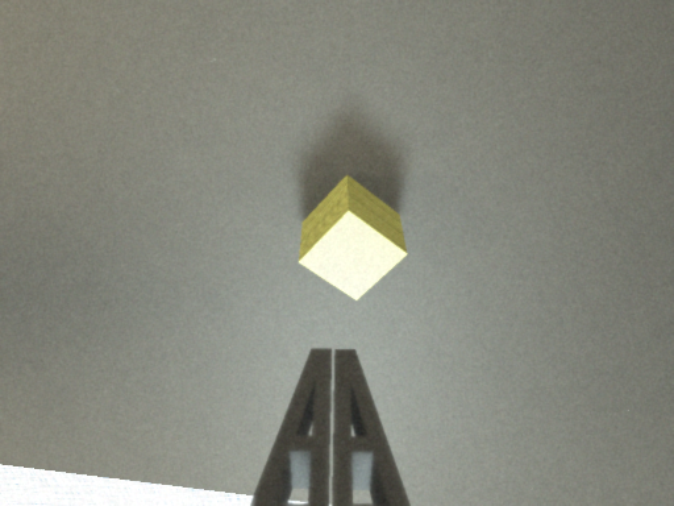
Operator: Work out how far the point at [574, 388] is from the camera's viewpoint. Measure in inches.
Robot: It's roughly 9.5 in from the lens.
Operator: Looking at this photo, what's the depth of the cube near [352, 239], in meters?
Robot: It's about 0.168 m away.
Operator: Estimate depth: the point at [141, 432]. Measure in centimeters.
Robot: It's 25.7 cm away.
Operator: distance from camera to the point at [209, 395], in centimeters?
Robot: Estimated at 24.3 cm.
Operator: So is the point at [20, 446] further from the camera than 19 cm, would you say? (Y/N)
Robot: Y.
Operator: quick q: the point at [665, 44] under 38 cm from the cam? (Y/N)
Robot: Y.
